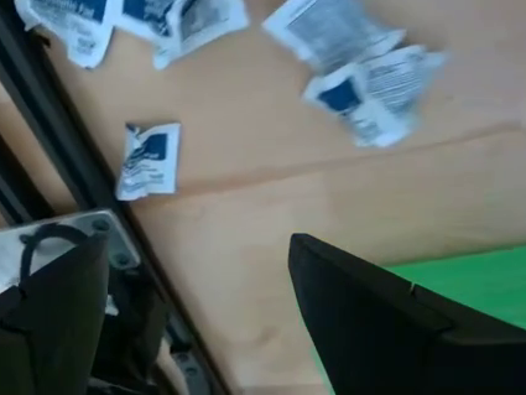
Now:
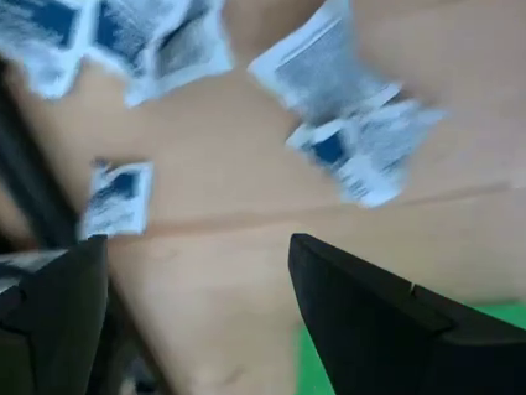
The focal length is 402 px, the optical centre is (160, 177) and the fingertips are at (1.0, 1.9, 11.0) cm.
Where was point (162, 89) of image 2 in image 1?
[186, 50]
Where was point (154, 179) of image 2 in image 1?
[181, 139]
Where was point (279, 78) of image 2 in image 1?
[291, 32]
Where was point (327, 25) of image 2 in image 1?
out of view
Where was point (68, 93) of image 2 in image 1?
[102, 63]
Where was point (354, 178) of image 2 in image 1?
[367, 121]
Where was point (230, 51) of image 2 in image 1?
[246, 10]
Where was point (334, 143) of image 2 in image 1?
[346, 89]
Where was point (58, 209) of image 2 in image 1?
[97, 173]
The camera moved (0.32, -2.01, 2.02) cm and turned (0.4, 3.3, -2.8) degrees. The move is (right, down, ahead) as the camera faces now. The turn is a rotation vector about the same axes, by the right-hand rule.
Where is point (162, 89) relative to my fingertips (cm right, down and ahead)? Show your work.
Match in image 1: (186, 50)
Lens distortion: small
With the camera's turn undone = (186, 50) rotated by (-0.4, -3.3, 2.8) degrees = (169, 54)
Parallax in y = 54 - 89 = -35 px
Pixels from centre = 54 - 177 = -123 px
Depth = (focal length * move down - pixels from centre * move ahead) / parallax = (402 * (-2.01) - (-123) * 2.02) / (-35) = (-808.02 - (-248.46)) / (-35) = -559.56 / (-35) = 16.0 cm
Right of the camera = (x - centre x) * depth / focal length = (162 - 160) * 16.0 / 402 = 0.1 cm
Down from the camera = (y - centre y) * depth / focal length = (89 - 177) * 16.0 / 402 = -3.5 cm
Offset = (right, down, depth) - fingertips = (0.1, -3.5, 16.0) - (1.0, 1.9, 11.0) = (-0.9, -5.4, 5.0) cm
Between the fingers? no
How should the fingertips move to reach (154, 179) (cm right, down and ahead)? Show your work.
Match in image 1: (181, 139)
Lens distortion: small
With the camera's turn undone = (181, 139) rotated by (-0.4, -3.3, 2.8) degrees = (160, 142)
Parallax in y = 142 - 179 = -37 px
Pixels from centre = 142 - 177 = -35 px
Depth = (focal length * move down - pixels from centre * move ahead) / parallax = (402 * (-2.01) - (-35) * 2.02) / (-37) = (-808.02 - (-70.7)) / (-37) = -737.32 / (-37) = 19.9 cm
Right of the camera = (x - centre x) * depth / focal length = (154 - 160) * 19.9 / 402 = -0.3 cm
Down from the camera = (y - centre y) * depth / focal length = (179 - 177) * 19.9 / 402 = 0.1 cm
Offset = (right, down, depth) - fingertips = (-0.3, 0.1, 19.9) - (1.0, 1.9, 11.0) = (-1.3, -1.8, 8.9) cm
Between the fingers? no
